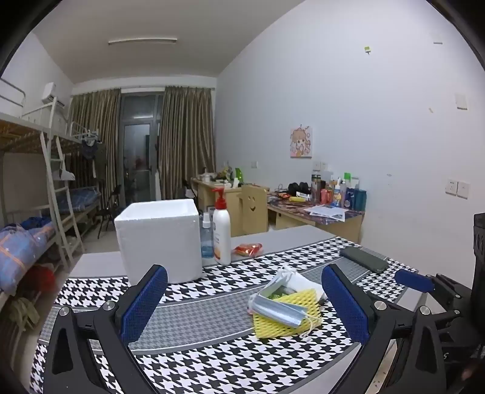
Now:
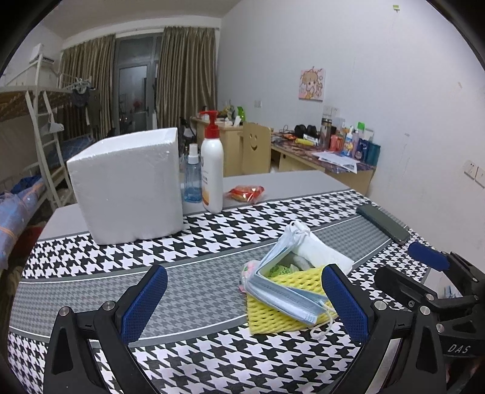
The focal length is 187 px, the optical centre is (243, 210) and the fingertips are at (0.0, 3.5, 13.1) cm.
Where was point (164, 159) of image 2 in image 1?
[191, 226]
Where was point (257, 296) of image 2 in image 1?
[259, 311]
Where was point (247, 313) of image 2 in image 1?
[254, 326]
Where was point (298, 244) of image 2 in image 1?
[286, 280]
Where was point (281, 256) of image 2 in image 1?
[274, 287]
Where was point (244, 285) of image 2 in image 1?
[250, 307]
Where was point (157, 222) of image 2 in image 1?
[184, 271]
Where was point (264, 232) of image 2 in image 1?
[263, 276]
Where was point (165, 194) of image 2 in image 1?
[191, 250]
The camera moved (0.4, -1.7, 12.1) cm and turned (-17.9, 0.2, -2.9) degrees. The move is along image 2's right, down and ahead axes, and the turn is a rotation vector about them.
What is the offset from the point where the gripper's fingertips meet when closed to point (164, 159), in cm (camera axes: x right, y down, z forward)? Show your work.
In image 1: (191, 226)
Lens distortion: too large to triangulate
Depth ≈ 22.9 cm
Right of the camera ≈ -10.7 cm
Down from the camera ≈ -6.9 cm
Offset = (right, down, depth) − fingertips = (-10.7, -6.9, 22.9) − (0.0, 3.5, 13.1) = (-10.7, -10.4, 9.8) cm
Is that point where the fingertips would close? no
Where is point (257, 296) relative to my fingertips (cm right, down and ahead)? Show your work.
In image 1: (259, 311)
Lens distortion: too large to triangulate
Depth ≈ 17.7 cm
Right of the camera ≈ 1.4 cm
Down from the camera ≈ 8.8 cm
Offset = (right, down, depth) − fingertips = (1.4, 8.8, 17.7) − (0.0, 3.5, 13.1) = (1.4, 5.3, 4.6) cm
Is that point where the fingertips would close? no
